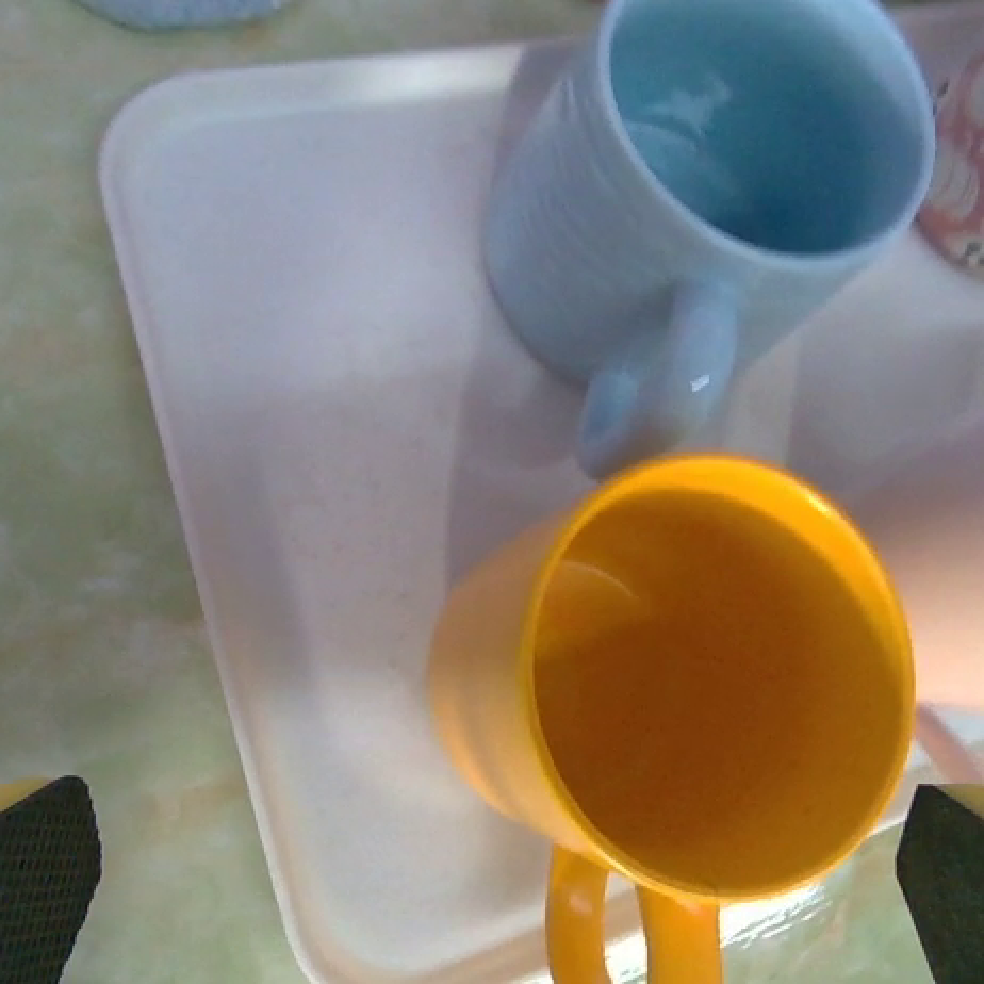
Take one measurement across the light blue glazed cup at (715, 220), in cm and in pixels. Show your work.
Actual span: about 8.3 cm
Edges: (570, 69), (806, 314)
Span in pixels = sqrt((806 - 570)^2 + (314 - 69)^2) = 340 px
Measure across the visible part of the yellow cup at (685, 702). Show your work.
Actual span: about 7.8 cm
Edges: (590, 495), (772, 892)
Span in pixels = sqrt((772 - 590)^2 + (892 - 495)^2) = 437 px
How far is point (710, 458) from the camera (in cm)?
15.9
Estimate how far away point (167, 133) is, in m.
0.245
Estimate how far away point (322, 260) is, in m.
0.253
